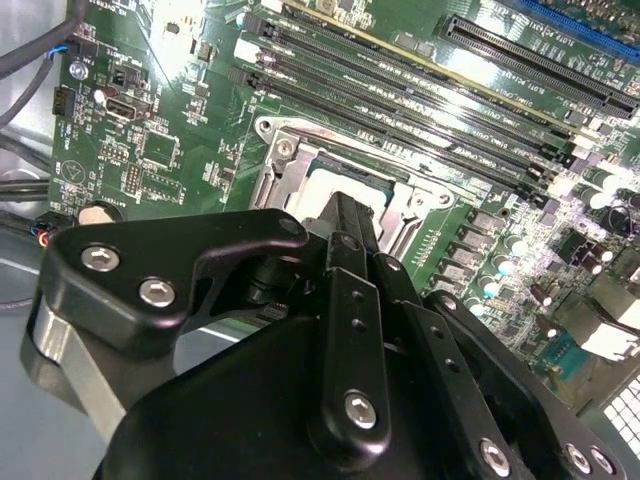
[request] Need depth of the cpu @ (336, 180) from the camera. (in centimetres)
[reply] 19.0 cm
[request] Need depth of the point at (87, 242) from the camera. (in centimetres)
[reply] 7.4 cm
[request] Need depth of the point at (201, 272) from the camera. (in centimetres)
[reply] 8.8 cm
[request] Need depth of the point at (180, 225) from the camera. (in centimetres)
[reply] 9.1 cm
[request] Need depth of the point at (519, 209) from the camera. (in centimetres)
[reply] 20.1 cm
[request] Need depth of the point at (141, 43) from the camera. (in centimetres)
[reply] 17.6 cm
